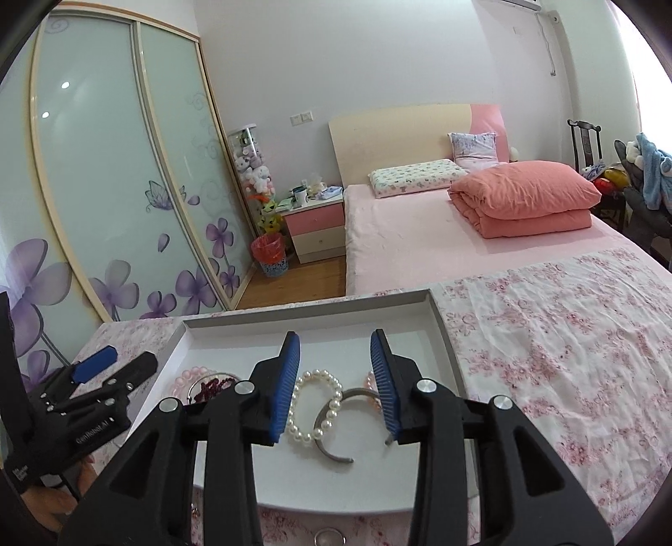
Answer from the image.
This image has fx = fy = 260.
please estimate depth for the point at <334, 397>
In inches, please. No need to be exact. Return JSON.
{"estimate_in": 8}
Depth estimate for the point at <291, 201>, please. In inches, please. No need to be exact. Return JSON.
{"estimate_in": 76}
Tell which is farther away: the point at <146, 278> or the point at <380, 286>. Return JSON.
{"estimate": "point at <146, 278>"}
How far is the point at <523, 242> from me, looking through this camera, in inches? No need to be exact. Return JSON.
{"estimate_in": 33}
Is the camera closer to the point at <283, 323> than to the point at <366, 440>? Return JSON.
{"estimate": false}
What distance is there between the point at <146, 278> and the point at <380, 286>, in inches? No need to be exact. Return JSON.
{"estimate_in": 43}
